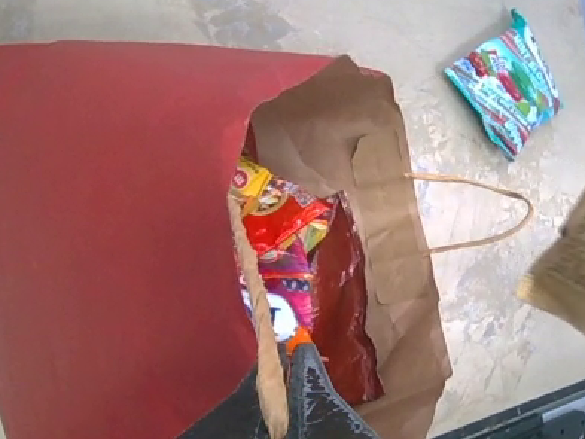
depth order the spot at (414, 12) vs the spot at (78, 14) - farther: the spot at (414, 12)
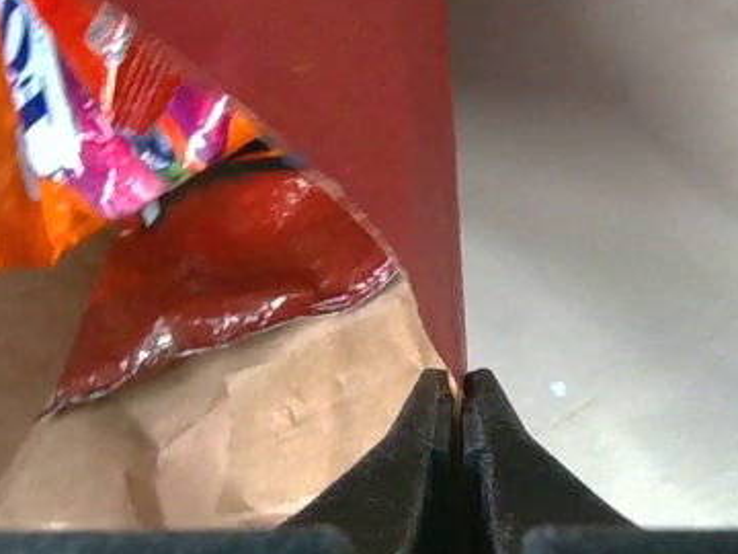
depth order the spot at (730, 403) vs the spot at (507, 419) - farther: the spot at (730, 403)
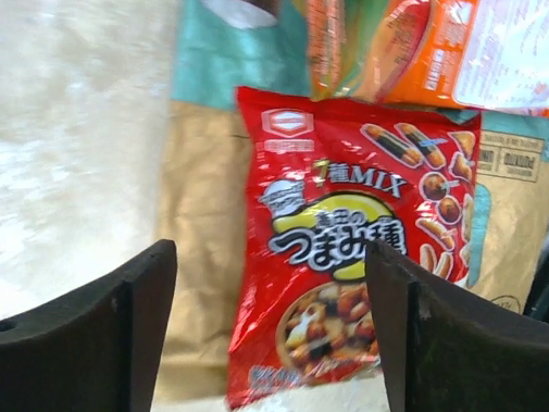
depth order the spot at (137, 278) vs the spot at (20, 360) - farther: the spot at (137, 278)
